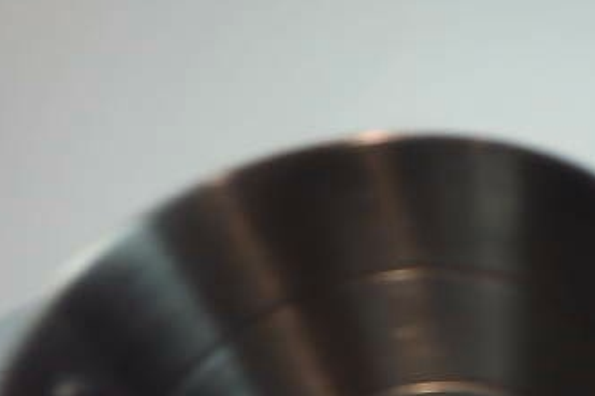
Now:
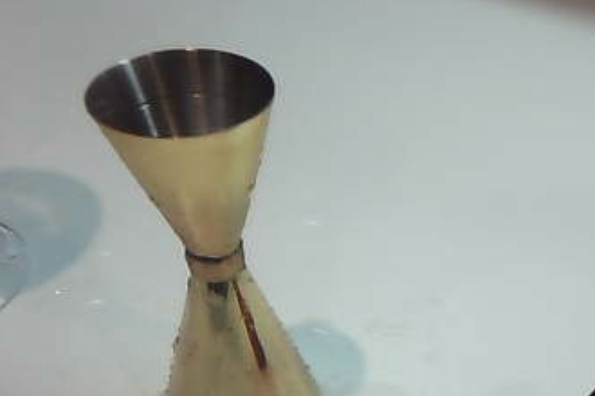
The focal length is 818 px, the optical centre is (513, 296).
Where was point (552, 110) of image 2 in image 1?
out of view
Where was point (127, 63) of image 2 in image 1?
[164, 213]
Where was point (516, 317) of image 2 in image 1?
out of view
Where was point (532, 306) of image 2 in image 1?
out of view
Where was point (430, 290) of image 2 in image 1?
out of view
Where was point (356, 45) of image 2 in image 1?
[590, 34]
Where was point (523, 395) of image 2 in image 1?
out of view
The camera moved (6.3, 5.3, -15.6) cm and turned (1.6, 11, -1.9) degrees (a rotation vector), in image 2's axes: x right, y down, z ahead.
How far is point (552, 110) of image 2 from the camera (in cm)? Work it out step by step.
Same point in image 1: out of view, so can't triangulate
Depth by eye ≈ 45.1 cm
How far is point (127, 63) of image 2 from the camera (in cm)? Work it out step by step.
Same point in image 1: (164, 213)
Lens distortion: small
With the camera's turn undone = (164, 213) rotated by (-1.6, -11, 1.9) degrees = (-36, 213)
Parallax in x = -36 - 127 = -163 px
Pixels from centre = -36 - 513 = -549 px
Depth = (focal length * move right - pixels from centre * move ahead) / parallax = (818 * 6.3 - (-549) * (-15.6)) / (-163) = (5153.4 - 8564.4) / (-163) = -3411 / (-163) = 20.9 cm
